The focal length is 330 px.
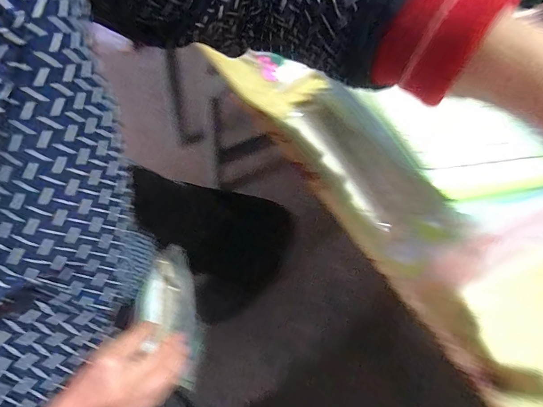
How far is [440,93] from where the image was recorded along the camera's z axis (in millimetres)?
218

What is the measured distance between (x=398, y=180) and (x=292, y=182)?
29.33 inches

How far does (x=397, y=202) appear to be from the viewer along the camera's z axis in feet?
0.996

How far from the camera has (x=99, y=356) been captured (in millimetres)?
283

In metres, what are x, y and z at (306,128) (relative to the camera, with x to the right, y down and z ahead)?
(0.039, -0.086, 0.378)

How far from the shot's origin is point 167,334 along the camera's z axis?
0.351 meters

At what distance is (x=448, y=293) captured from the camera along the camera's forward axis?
0.907 ft

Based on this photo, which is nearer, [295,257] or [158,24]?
[158,24]

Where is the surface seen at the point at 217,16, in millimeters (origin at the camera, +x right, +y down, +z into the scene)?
(-41, -139, 240)

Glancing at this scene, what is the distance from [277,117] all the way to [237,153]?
69.1cm

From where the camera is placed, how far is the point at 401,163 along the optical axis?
0.979 ft

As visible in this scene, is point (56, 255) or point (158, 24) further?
point (158, 24)

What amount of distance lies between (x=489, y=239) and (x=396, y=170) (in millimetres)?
91

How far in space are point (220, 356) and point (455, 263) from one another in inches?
30.11

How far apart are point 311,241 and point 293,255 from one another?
7.4 centimetres

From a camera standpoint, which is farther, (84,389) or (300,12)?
(84,389)

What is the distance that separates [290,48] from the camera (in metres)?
0.257

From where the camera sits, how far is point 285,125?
379 millimetres

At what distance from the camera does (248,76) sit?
0.423 m

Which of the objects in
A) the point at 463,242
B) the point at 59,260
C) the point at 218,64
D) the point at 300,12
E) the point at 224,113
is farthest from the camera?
the point at 224,113

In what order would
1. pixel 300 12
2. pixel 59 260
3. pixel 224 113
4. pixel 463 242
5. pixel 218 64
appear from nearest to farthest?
pixel 59 260, pixel 300 12, pixel 463 242, pixel 218 64, pixel 224 113

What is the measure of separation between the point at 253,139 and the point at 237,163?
0.102 metres

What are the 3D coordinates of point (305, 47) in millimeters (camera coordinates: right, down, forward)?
(25, -117, 245)
